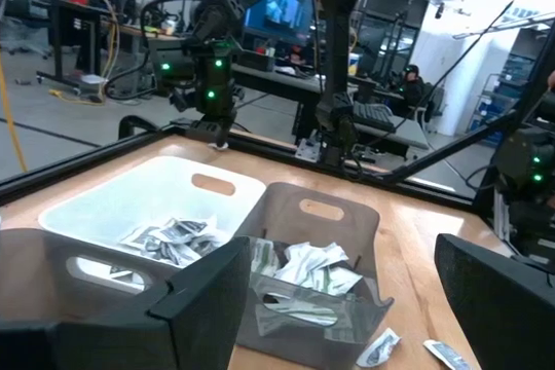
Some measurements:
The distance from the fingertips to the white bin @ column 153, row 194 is 35.1 cm.
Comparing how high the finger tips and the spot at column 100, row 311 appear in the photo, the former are higher.
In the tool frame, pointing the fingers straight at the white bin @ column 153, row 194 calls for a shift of 20.0 cm to the left and 8.8 cm down.
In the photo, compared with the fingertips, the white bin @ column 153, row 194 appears higher.
